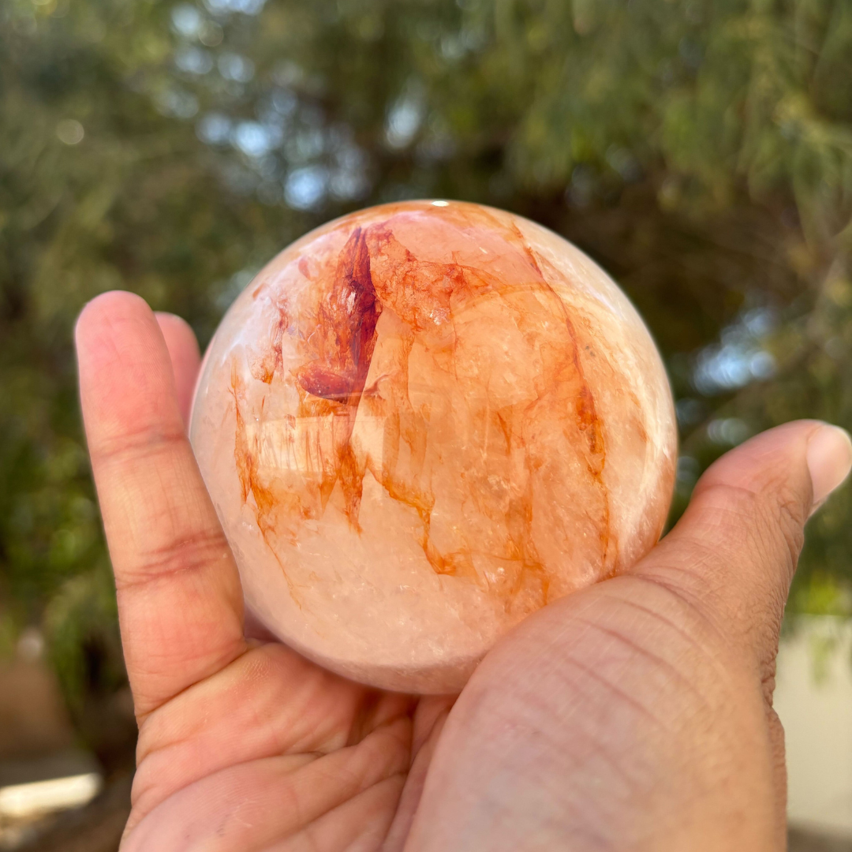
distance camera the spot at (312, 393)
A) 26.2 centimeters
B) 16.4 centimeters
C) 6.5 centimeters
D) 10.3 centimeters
B
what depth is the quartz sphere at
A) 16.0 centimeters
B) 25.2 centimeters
A
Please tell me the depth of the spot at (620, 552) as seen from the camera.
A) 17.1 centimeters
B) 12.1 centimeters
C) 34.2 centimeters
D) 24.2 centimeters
A
